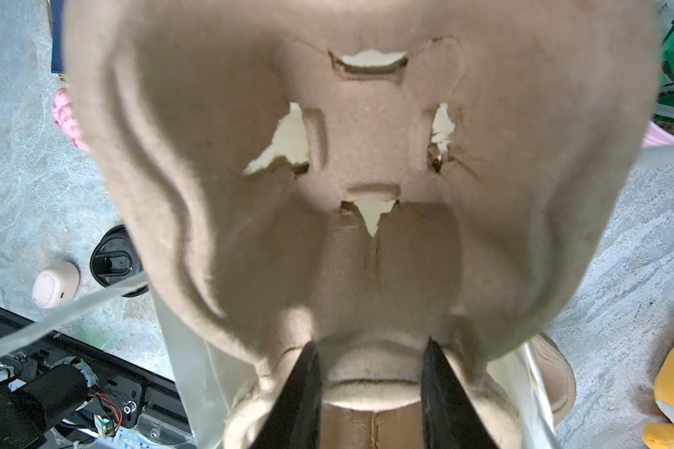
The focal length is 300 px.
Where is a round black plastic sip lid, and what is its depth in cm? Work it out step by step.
Position in the image: (116, 262)
Edge pixels: (102, 238), (121, 280)
Apparent span = √((121 - 102)² + (280 - 238)²) = 46 px
Real span ≈ 5.6 cm
Depth = focal length × real span / apparent span = 300 × 5.6 / 46 = 36.5 cm
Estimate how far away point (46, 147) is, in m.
0.411
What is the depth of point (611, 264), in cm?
33.9
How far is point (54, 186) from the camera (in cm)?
41.5
